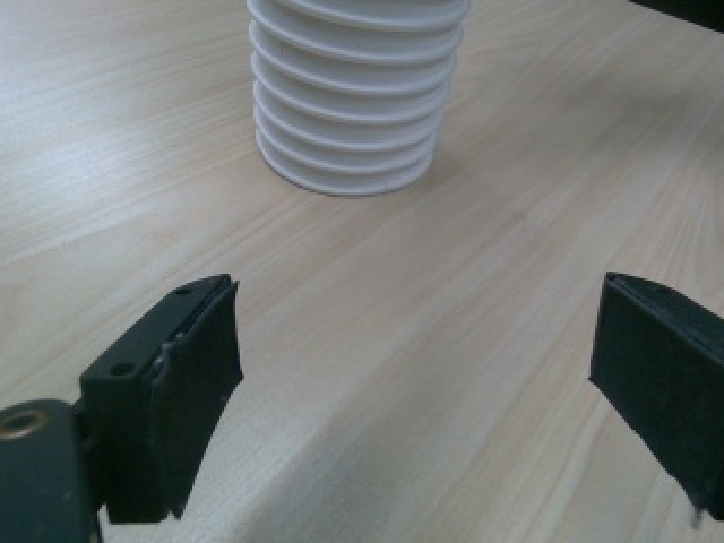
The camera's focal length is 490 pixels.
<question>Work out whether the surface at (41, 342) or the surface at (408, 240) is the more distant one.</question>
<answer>The surface at (408, 240).</answer>
